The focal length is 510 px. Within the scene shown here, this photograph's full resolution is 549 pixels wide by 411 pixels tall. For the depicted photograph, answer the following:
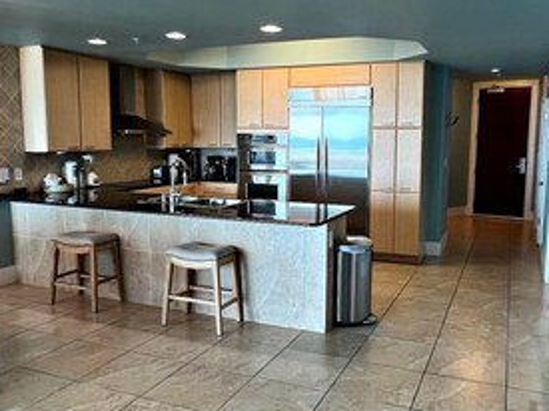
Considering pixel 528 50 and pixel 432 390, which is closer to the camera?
pixel 432 390

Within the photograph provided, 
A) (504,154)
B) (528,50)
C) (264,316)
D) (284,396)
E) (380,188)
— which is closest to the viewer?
(284,396)

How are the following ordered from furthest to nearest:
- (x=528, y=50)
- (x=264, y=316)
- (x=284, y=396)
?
(x=528, y=50) → (x=264, y=316) → (x=284, y=396)

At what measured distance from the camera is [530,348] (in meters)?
3.52

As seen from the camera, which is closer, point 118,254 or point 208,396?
point 208,396

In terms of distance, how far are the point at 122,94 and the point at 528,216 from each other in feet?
22.4

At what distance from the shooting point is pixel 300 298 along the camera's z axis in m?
3.94

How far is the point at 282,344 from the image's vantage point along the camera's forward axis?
367 cm

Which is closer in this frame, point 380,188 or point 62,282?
point 62,282

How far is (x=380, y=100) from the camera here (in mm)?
5777

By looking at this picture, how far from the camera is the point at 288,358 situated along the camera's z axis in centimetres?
343

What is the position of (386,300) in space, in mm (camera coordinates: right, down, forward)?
(1031, 864, 4629)

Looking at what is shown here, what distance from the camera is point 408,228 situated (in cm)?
586

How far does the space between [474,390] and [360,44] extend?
4.11m

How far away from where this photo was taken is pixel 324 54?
5.97 meters

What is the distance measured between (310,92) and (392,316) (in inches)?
116

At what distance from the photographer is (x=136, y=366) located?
3.34 m

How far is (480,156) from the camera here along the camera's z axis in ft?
29.0

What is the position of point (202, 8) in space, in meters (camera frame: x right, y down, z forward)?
(-0.48, -1.34, 3.54)

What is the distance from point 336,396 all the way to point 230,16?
2690 mm

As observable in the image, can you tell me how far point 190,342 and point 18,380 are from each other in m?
1.09

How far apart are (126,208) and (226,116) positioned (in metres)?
2.78

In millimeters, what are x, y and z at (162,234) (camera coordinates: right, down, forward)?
(-939, 248, 4437)
